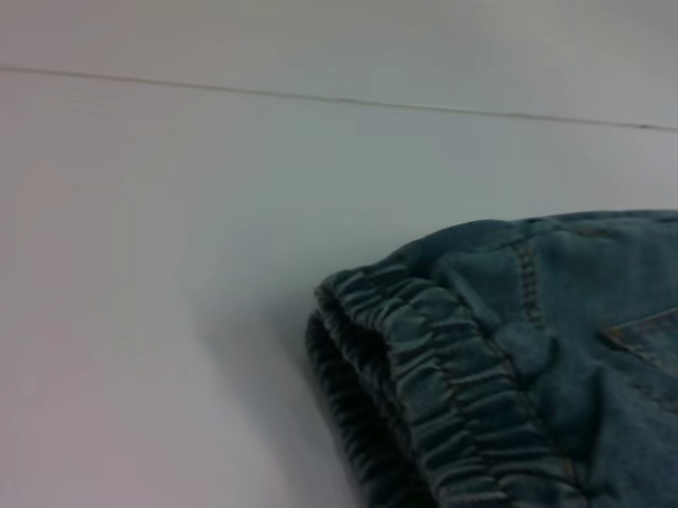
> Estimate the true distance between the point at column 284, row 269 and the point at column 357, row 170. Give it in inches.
3.8 in.
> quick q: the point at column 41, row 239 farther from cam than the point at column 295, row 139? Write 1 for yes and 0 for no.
0
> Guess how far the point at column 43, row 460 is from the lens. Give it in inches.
7.7 in.
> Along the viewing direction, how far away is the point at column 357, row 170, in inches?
14.1 in.
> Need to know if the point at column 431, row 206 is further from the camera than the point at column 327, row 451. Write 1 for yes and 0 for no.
1
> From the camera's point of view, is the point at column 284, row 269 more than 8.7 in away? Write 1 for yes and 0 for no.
1
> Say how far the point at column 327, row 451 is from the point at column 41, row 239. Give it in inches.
5.4 in.
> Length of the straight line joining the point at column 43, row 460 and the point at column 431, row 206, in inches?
9.1 in.
